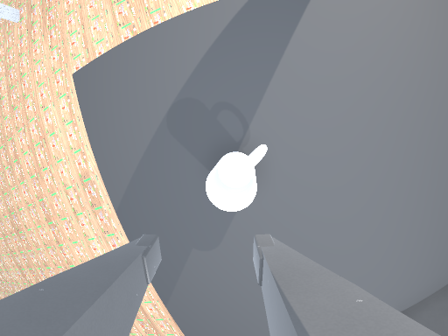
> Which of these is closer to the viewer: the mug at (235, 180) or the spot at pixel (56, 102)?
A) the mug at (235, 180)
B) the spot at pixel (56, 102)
A)
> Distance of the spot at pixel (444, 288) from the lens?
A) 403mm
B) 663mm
A)
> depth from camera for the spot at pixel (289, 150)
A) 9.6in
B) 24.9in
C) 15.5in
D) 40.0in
C)
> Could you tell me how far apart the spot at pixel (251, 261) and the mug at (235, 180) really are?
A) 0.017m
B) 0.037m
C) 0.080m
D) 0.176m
D)
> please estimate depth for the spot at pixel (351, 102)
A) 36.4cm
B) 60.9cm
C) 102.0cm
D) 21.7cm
A)
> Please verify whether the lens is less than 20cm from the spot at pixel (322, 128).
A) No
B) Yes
A)
